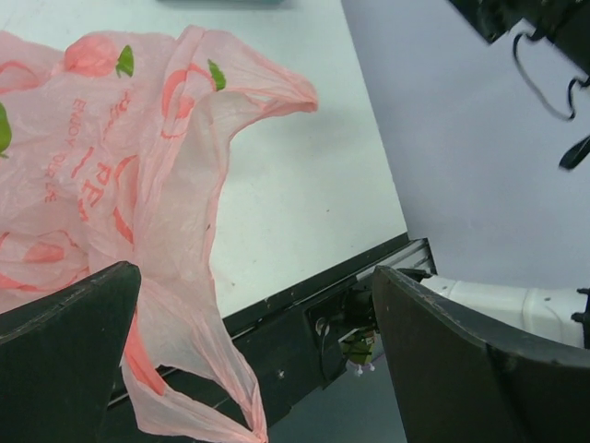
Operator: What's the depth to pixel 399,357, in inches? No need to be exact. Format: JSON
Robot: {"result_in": 5}
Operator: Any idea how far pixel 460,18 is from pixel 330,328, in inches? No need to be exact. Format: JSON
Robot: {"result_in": 24}
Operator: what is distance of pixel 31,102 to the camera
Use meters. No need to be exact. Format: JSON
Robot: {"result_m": 0.26}
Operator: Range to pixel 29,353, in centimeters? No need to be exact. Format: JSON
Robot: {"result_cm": 8}
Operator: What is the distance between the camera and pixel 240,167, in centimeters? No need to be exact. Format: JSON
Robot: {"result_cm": 60}
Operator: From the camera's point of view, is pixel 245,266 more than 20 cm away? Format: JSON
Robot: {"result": true}
